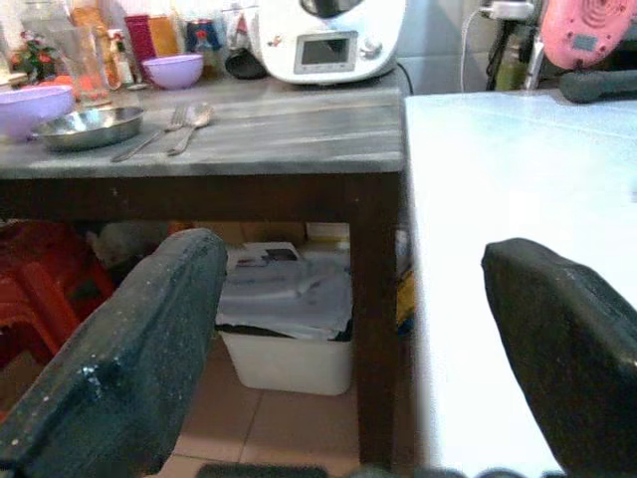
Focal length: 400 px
Say which is more distant from the camera: the spot at pixel (264, 164) or the spot at pixel (300, 380). Answer: The spot at pixel (300, 380).
Say which is more distant from the camera: the spot at pixel (508, 295) or the spot at pixel (375, 288). Answer: The spot at pixel (375, 288).
Say which is more distant from the camera: the spot at pixel (374, 428) or the spot at pixel (244, 55). Answer: The spot at pixel (244, 55).
Estimate depth: the spot at pixel (620, 133). In cm, please. Answer: 44.8 cm.
The spot at pixel (244, 55) from the spot at pixel (264, 164), distance? In cm, please. Answer: 63.9 cm.
What distance separates the spot at pixel (374, 428) from the spot at pixel (375, 288)? In cm, please. Answer: 32.8 cm.
